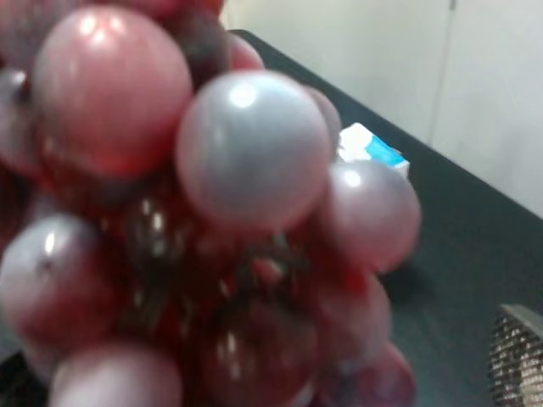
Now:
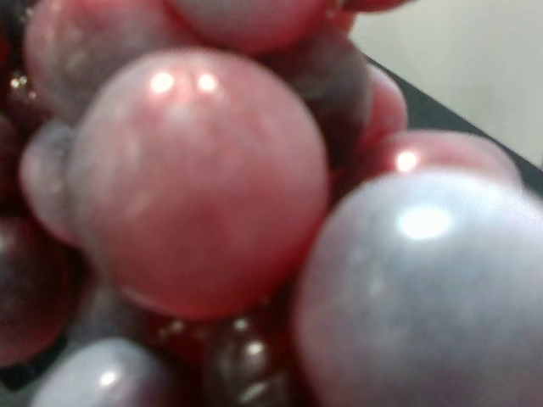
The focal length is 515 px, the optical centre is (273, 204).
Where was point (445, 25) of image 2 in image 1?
[341, 17]
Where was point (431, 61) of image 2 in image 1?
[331, 51]
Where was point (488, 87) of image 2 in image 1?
[382, 74]
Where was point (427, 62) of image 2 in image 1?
[328, 52]
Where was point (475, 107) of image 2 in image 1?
[372, 93]
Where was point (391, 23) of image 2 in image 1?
[294, 15]
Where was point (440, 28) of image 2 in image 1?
[338, 20]
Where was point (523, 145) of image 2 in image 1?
[413, 126]
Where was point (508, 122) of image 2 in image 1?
[400, 106]
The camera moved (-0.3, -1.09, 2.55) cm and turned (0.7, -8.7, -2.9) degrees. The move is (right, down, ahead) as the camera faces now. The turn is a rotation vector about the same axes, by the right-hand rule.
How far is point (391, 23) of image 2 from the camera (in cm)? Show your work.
In image 1: (294, 15)
Lens distortion: small
Corrected for the turn = (294, 15) rotated by (-0.7, 8.7, 2.9) degrees = (383, 22)
Parallax in x = 383 - 391 = -8 px, too small to triangulate
Depth ≈ 60.6 cm
